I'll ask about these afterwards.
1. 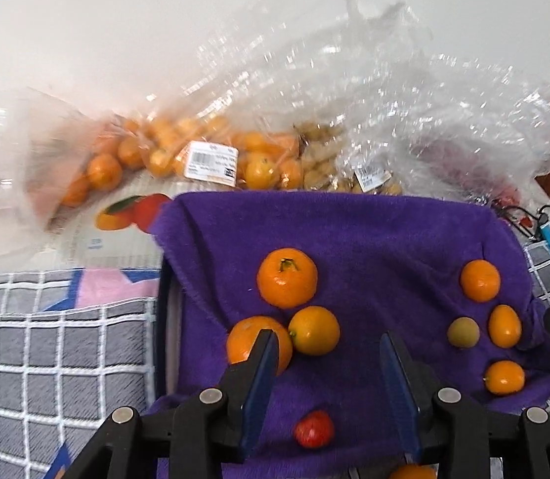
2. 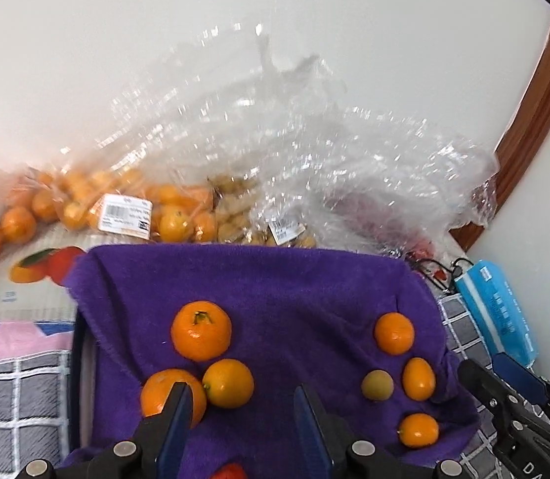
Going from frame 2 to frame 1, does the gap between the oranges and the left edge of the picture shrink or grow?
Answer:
grow
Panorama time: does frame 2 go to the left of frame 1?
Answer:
no
